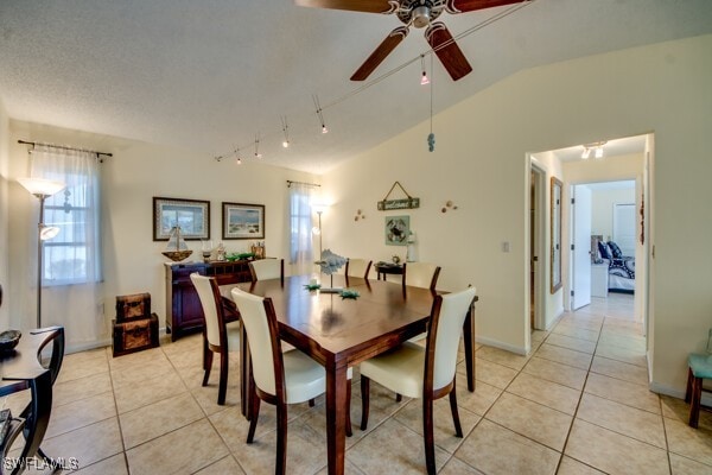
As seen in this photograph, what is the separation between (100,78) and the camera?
220cm

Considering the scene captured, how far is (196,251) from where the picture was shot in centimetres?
389

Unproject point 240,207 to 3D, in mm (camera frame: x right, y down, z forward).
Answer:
(-1767, -462, 4289)

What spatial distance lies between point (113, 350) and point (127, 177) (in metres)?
1.95

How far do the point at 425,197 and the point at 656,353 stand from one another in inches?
101

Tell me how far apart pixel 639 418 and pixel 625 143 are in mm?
3032

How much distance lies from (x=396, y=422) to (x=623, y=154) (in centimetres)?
461

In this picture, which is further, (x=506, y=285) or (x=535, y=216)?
(x=535, y=216)

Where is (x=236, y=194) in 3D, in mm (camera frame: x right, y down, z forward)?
(-1812, -658, 4266)

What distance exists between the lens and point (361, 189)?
4.63 metres

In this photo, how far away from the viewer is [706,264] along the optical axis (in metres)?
2.09

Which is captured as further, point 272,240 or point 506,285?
point 272,240

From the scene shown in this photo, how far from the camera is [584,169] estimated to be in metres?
4.23

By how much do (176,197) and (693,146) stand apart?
5.15m

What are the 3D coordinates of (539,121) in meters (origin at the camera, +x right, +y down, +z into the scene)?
(1.83, -1.16, 2.81)

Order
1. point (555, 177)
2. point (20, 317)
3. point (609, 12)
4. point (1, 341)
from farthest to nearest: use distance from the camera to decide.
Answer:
point (555, 177) > point (20, 317) > point (609, 12) > point (1, 341)

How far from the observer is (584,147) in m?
3.49

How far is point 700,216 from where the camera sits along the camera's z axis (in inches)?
82.5

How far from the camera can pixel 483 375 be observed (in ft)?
8.39

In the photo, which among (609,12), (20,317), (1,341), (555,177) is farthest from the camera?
(555,177)

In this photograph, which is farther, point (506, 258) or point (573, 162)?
point (573, 162)

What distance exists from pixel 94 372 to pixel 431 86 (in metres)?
4.35

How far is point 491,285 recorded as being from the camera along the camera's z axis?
3176 millimetres
